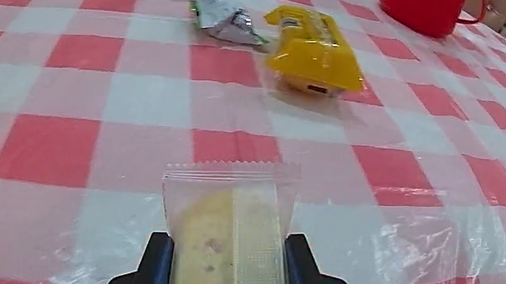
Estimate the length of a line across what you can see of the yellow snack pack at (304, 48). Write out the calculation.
Physical span ≈ 5.8 cm
Endpoints: (272, 51), (350, 46)
Span in the image = √((350 − 272)² + (51 − 46)²) = 78 px
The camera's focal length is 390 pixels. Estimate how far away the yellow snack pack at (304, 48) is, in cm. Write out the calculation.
Distance = focal length × physical span ÷ span in the image = 390 × 5.8 ÷ 78 = 29.0 cm
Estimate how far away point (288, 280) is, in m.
0.105
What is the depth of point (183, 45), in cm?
31.7
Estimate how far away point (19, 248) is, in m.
0.150
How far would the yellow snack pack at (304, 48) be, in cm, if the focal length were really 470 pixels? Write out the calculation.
Distance = focal length × physical span ÷ span in the image = 470 × 5.8 ÷ 78 = 34.9 cm
